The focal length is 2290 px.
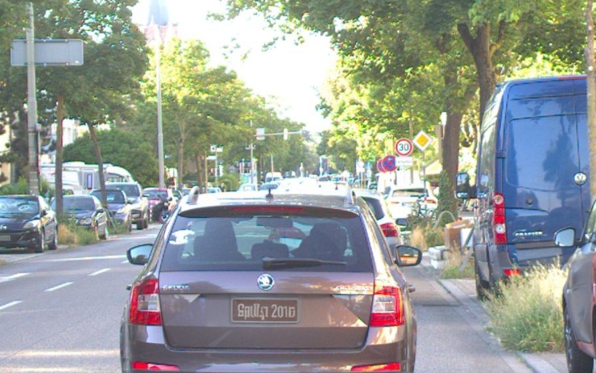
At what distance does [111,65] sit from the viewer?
218 ft

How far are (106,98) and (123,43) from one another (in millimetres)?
3782

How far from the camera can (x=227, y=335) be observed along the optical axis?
12387 millimetres

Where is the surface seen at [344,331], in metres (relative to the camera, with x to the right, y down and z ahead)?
(0.25, 0.78, 12.42)

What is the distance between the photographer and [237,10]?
183 feet

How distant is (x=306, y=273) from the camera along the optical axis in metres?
12.4

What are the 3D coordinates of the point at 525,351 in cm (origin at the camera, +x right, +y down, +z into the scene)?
(210, 151, 2106)

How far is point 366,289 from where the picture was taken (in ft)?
40.7

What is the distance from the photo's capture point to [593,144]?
24.9m

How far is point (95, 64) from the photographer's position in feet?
204

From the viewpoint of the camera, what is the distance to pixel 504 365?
770 inches

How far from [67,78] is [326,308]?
2219 inches

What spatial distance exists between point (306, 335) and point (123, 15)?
5433cm

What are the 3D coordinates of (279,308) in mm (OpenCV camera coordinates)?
(-98, 655, 12359)

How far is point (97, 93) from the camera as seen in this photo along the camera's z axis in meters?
65.6
